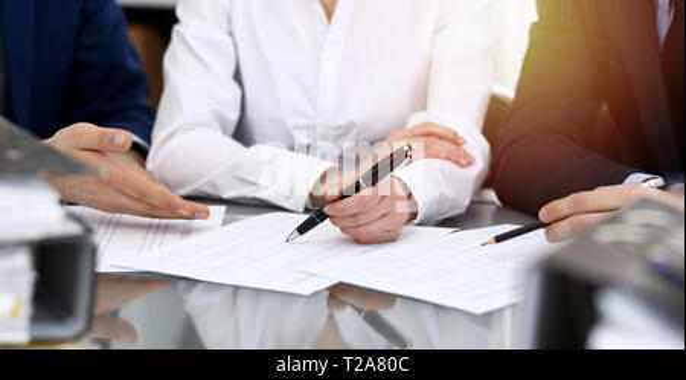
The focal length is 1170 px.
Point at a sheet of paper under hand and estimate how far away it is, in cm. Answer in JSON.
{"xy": [442, 269], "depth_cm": 101.4}
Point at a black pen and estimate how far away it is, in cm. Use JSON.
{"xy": [357, 188], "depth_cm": 112.4}
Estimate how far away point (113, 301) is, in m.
0.947
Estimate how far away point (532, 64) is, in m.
1.431
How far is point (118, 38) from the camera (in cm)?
163.7
